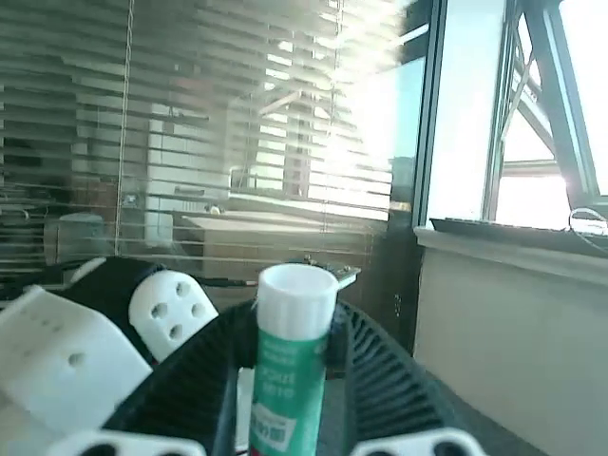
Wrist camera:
Operator: Is the point at (410, 108) further away from the camera than the glue stick at (291, 351)? Reply YES or NO.
Robot: YES
Operator: Could you tell me how far apart the glue stick at (291, 351) and the point at (18, 213) really are? Measure in cm. Just the number.
Robot: 56.4
Operator: Check whether the distance from the camera to the point at (18, 213) exceeds 80 centimetres. Reply YES or NO.
Robot: NO
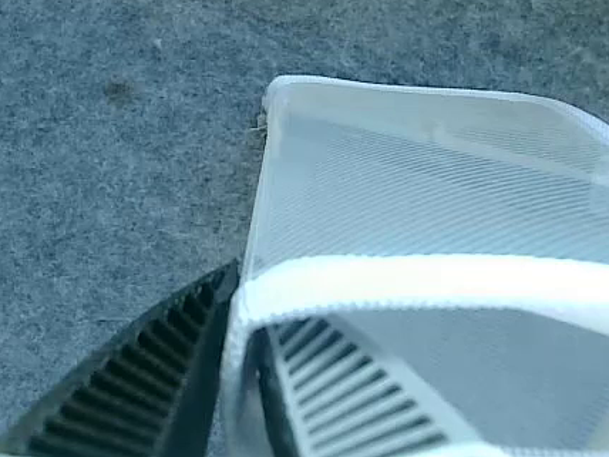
Operator: Could you tell me how far apart the point at (531, 74) and the point at (44, 90) really are? Measure in cm. Just the number.
Robot: 22.2
Operator: Check whether the distance from the camera to the point at (531, 74) exceeds 50 centimetres. Reply YES or NO.
Robot: NO
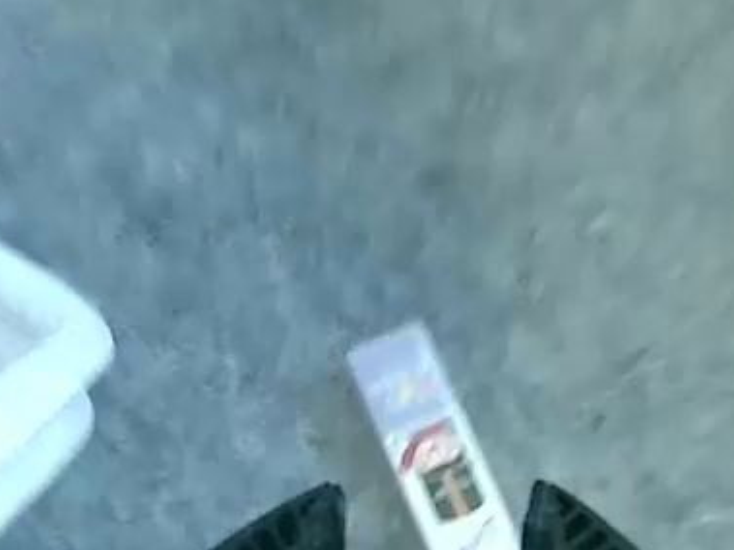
Operator: Could you tell me how far apart the small white printed block at (436, 458) and the grey tabletop at (700, 165) really are? Measure in cm. Just the number.
Robot: 9.3
Operator: Check whether the distance from the camera to the small white printed block at (436, 458) exceeds 7.5 centimetres. Reply YES or NO.
Robot: YES
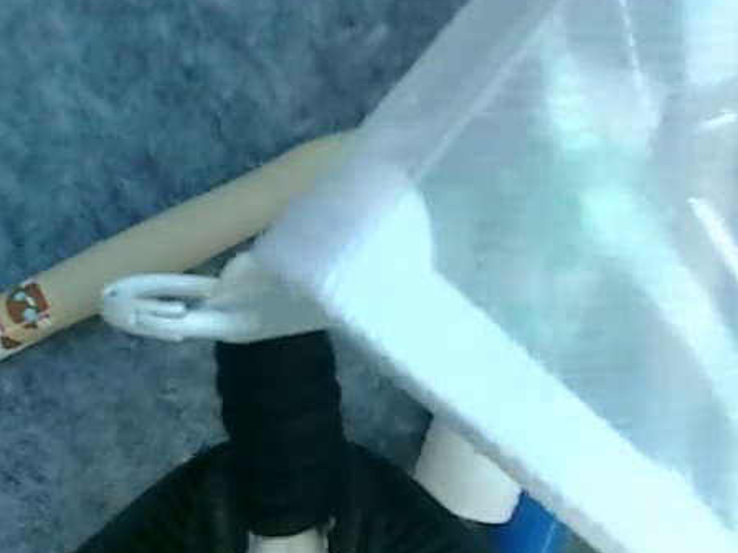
Operator: Could you tell me how far apart the pencil at (37, 316) and the point at (136, 552) really are? Measure in cm. Just the number.
Robot: 5.1
Operator: Check whether the distance from the camera to the point at (190, 406) exceeds 24 centimetres. Reply YES or NO.
Robot: NO
